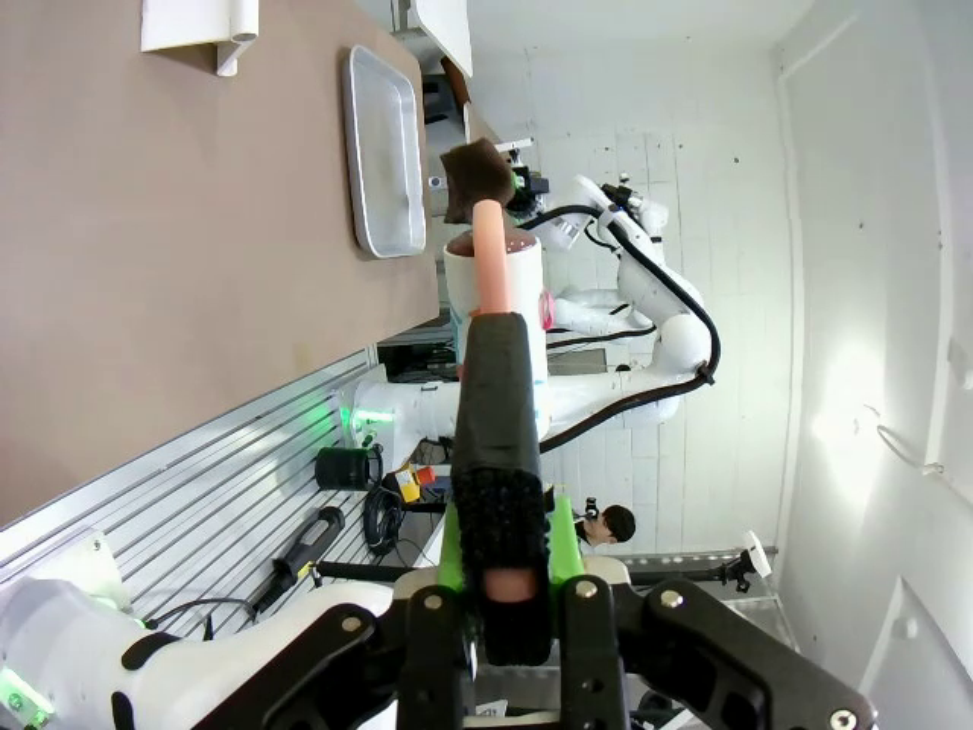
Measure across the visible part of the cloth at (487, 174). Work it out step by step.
Real size: about 10.9 cm
Edge pixels: (447, 189), (510, 167)
Size in the image = sqrt((510 - 447)^2 + (189 - 167)^2) = 67 px
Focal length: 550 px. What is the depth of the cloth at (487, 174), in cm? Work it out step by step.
Distance from the camera = focal length * real size / size in the image = 550 * 10.9 / 67 = 89.5 cm
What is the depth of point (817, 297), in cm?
318.9
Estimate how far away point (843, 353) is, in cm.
285.8
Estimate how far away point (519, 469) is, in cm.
11.0
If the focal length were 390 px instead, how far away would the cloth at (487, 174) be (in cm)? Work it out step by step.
Distance from the camera = focal length * real size / size in the image = 390 * 10.9 / 67 = 63.4 cm
